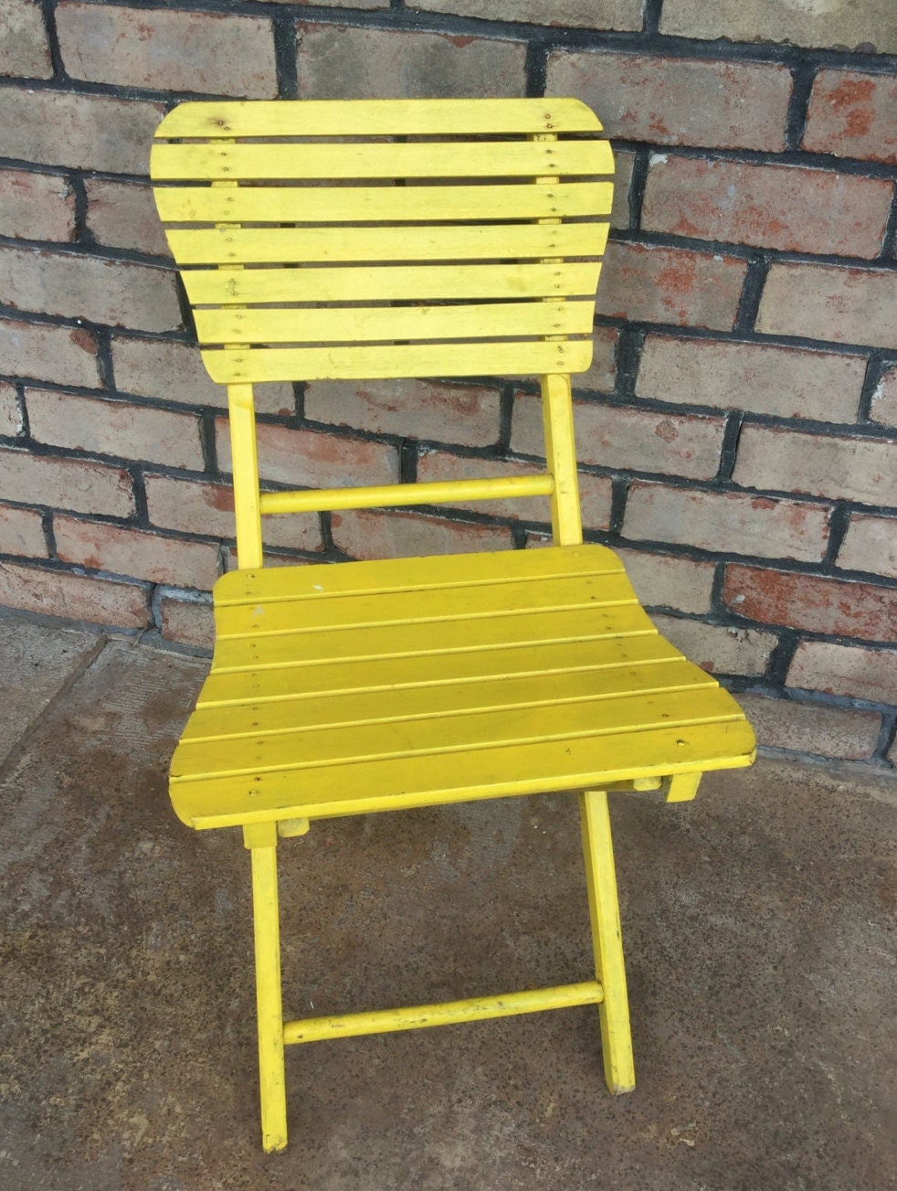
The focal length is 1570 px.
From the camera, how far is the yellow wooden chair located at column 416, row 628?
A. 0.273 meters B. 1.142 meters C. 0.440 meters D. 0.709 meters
B
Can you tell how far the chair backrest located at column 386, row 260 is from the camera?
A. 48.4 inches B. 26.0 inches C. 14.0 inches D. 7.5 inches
A
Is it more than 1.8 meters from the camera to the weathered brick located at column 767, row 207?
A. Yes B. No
B
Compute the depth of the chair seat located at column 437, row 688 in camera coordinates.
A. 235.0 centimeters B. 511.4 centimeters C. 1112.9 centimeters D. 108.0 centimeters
D
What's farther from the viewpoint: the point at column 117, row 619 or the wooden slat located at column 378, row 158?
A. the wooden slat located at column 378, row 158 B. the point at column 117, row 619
B
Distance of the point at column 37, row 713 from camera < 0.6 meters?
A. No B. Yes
A
